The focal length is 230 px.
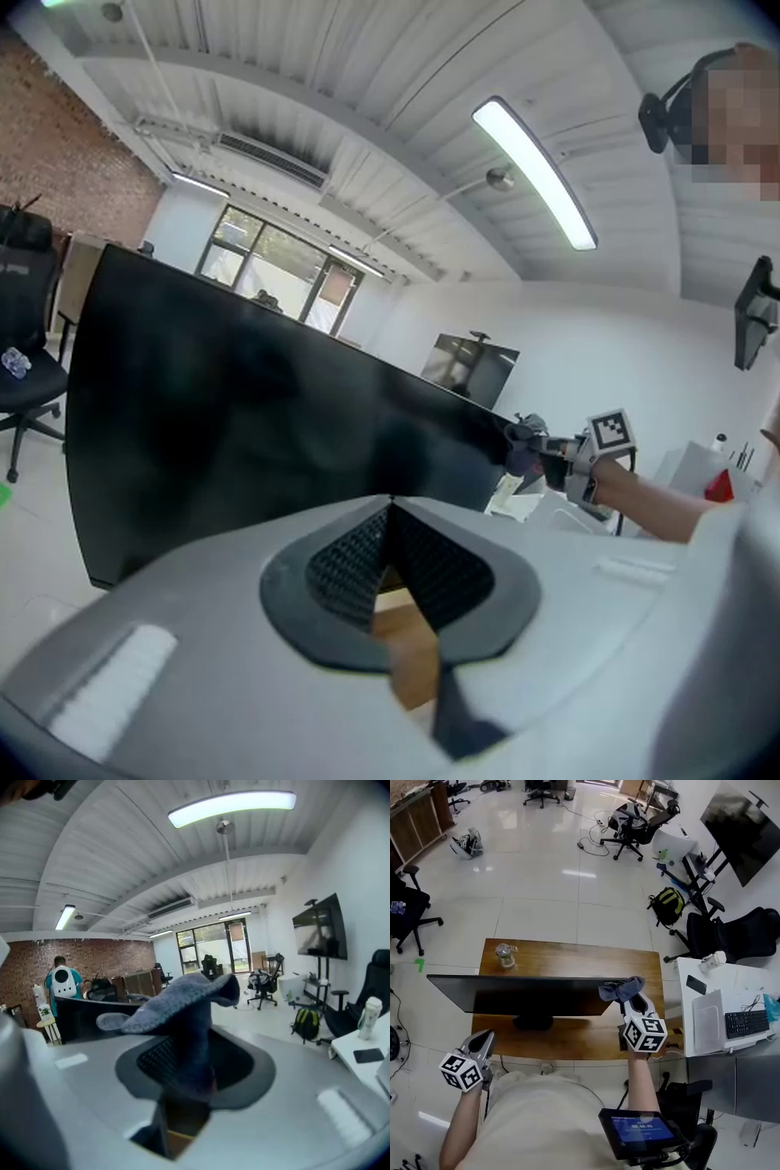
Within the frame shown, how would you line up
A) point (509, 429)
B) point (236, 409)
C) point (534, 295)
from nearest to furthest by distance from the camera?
point (236, 409) → point (509, 429) → point (534, 295)

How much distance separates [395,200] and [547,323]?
7.524 feet

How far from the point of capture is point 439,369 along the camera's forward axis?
8.608 ft

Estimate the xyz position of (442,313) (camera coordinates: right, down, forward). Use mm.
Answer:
(847, -1236, 3543)

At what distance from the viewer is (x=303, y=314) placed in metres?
4.841

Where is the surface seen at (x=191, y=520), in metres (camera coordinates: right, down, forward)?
(-0.178, 0.119, 0.152)

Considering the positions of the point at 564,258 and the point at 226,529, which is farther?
the point at 564,258

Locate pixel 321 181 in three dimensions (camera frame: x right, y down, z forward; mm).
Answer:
(-772, -2378, 1992)

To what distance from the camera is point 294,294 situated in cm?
464.8

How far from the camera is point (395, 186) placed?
2.065 m

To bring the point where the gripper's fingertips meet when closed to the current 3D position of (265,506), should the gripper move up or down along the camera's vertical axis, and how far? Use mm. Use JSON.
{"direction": "down", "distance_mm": 58}

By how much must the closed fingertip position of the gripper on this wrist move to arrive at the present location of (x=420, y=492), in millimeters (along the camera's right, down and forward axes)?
(36, 83, 175)

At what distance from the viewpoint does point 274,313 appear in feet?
0.519

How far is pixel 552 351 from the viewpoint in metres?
2.018

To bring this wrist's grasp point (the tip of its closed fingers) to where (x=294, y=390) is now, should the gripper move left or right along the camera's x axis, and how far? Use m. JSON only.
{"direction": "left", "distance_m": 0.083}

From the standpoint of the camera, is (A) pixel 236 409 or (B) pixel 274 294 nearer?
(A) pixel 236 409

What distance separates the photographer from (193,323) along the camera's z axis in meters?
0.130

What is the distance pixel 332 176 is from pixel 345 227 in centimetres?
153.6

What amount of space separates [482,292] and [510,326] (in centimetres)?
85.0

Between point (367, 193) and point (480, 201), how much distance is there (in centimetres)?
147.8

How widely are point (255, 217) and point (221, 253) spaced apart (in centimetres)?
105.4

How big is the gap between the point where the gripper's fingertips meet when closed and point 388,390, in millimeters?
123

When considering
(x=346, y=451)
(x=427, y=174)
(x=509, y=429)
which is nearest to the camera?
(x=346, y=451)

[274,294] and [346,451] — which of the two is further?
[274,294]

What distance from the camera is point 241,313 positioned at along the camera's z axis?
146mm

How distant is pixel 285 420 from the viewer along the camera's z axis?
0.592ft

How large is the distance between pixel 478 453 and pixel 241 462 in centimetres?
30.8
